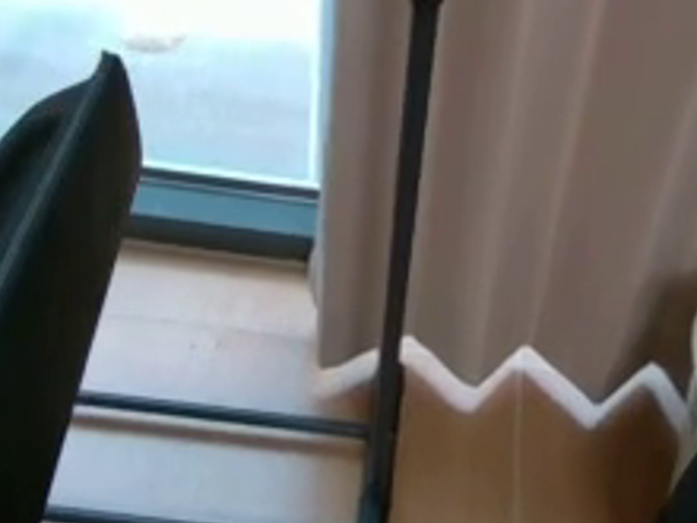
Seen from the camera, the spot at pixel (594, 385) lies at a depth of 1.35 m.
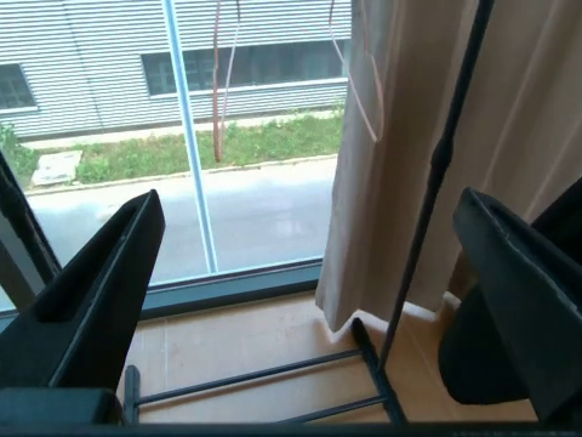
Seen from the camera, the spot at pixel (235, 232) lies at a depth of 1.42 m.
